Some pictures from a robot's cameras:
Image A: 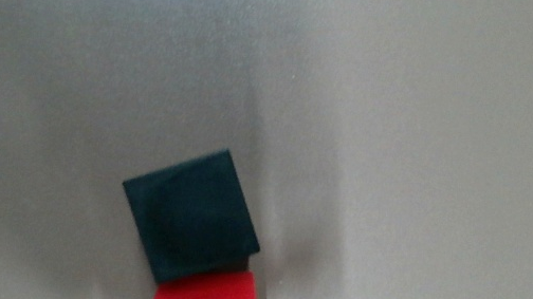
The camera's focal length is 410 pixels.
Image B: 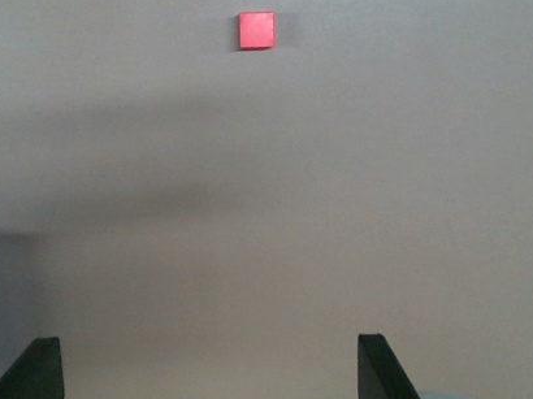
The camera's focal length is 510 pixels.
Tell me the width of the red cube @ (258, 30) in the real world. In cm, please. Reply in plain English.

The width of the red cube @ (258, 30) is 4 cm.

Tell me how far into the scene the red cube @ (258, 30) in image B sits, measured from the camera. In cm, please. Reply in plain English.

The picture puts the red cube @ (258, 30) in image B at a depth of 51 cm.

